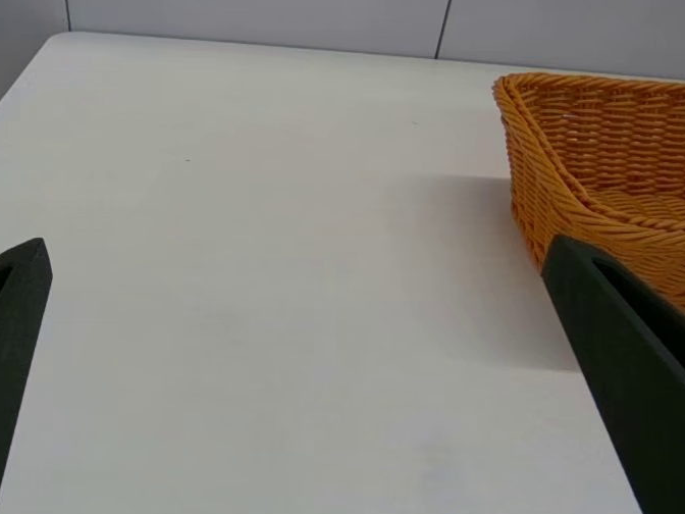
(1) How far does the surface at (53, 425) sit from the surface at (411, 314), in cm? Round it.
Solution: 22
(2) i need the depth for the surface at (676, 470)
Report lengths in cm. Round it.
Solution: 9
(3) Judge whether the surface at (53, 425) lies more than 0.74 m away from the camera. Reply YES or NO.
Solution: NO
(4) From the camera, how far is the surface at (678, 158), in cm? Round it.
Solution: 59
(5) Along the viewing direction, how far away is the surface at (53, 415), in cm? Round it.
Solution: 32
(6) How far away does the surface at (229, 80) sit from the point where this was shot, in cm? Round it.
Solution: 64
